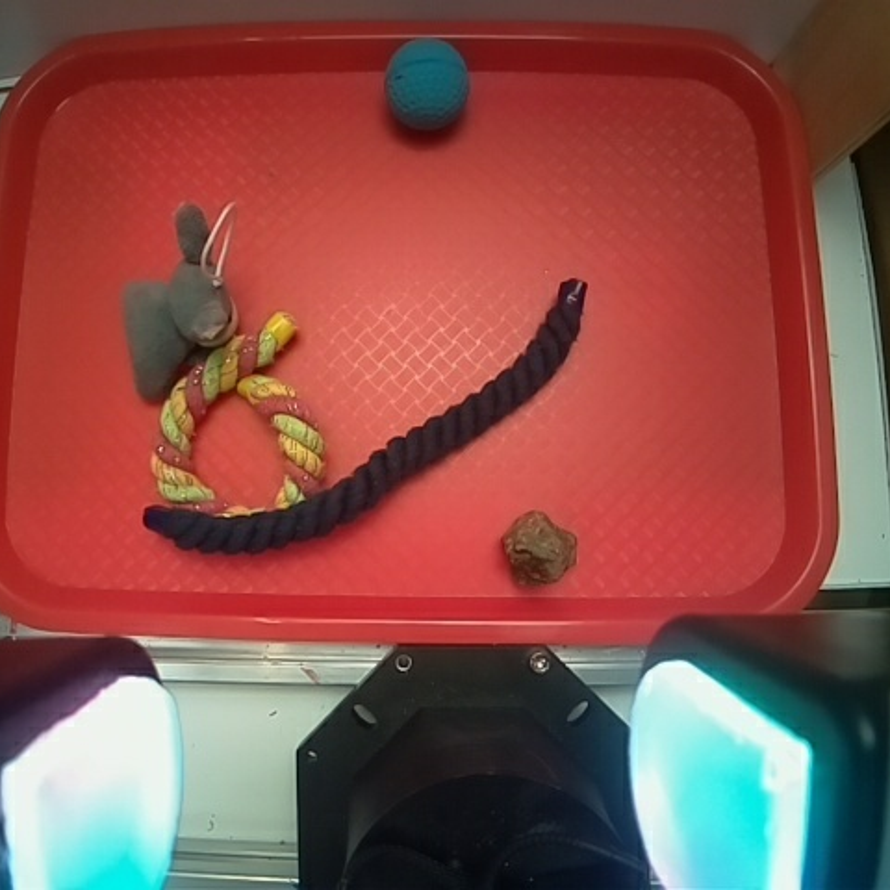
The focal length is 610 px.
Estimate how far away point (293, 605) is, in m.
0.297
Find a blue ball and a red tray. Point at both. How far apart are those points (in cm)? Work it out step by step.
Blue ball: pixel (427, 84), depth ≈ 30.6 cm
Red tray: pixel (787, 334), depth ≈ 30.8 cm
Gap in the image plane ≈ 22.7 cm
Depth gap = 30.8 - 30.6 = 0.2 cm
Distance = √(gap in the image plane² + depth gap²) = √(22.7² + 0.2²) = 22.7 cm
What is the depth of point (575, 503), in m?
0.306
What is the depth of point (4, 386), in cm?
31.4
